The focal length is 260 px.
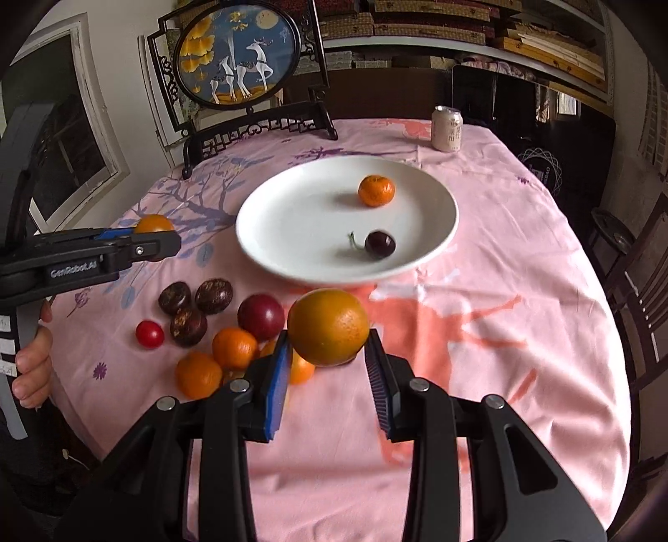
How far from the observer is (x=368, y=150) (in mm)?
462

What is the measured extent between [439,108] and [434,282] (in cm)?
40.8

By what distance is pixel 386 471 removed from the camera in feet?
0.404

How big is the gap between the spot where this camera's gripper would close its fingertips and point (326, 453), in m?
0.087

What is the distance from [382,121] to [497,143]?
316 millimetres

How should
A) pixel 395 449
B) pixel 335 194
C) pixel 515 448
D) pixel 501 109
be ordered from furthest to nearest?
1. pixel 501 109
2. pixel 335 194
3. pixel 395 449
4. pixel 515 448

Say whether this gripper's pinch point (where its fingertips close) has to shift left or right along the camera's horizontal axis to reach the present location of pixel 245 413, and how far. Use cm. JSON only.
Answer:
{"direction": "left", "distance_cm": 2.6}

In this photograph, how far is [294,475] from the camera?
13.0 cm

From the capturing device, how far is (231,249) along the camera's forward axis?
30.1cm

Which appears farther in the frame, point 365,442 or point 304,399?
point 304,399

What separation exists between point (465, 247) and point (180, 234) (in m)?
0.390

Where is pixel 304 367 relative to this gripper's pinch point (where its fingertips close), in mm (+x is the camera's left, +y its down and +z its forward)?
(19, 29, 39)

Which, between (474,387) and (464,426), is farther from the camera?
(474,387)

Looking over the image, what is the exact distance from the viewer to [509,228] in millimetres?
262

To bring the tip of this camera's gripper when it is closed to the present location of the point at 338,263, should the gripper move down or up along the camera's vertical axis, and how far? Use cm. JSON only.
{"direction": "up", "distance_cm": 4.5}

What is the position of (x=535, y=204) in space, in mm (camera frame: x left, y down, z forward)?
(-309, -103, 285)

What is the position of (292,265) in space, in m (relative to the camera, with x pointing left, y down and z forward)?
(0.038, -0.007, 0.259)

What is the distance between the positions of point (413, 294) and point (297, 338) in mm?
148

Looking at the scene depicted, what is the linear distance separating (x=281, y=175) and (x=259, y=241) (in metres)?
0.130

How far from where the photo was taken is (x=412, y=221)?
0.287m

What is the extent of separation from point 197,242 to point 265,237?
115 millimetres

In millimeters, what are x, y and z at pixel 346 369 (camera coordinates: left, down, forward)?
(-12, 74, 186)

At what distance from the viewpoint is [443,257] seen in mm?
248

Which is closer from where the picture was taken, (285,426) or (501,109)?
(285,426)

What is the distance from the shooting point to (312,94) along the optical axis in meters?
0.516

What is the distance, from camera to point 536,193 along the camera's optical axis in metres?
0.301

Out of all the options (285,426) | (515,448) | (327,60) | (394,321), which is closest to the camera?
(515,448)
